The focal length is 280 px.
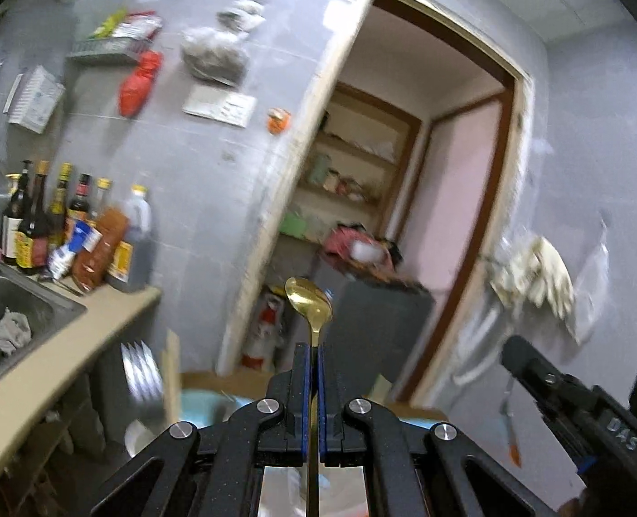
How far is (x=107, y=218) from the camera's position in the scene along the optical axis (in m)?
0.517

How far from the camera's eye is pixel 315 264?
1.572 m

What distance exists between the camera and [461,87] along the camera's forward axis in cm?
146.3

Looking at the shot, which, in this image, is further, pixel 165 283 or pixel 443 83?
pixel 443 83

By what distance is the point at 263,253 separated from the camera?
70.7cm

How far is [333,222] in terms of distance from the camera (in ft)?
6.800

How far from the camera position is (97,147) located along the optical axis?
54.9 cm

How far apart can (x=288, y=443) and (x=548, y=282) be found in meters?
0.837

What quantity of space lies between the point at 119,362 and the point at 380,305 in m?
1.039

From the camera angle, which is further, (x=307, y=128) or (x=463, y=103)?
(x=463, y=103)

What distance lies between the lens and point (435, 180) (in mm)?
1626

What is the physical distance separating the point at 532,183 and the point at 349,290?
33.98 inches

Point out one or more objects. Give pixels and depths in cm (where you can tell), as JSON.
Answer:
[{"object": "steel sink", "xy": [36, 301]}, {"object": "gold spoon", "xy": [309, 301], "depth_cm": 14.2}, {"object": "beige counter", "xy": [95, 331], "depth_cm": 37.0}, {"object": "doorway", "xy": [422, 200], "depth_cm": 173.5}]

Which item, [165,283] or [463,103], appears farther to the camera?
[463,103]

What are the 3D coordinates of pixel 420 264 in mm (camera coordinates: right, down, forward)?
(594, 28, 1543)

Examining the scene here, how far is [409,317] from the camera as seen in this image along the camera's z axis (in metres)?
1.238

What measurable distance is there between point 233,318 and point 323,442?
69.6 cm

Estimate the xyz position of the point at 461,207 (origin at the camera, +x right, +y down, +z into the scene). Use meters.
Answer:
(0.734, -0.271, 1.285)
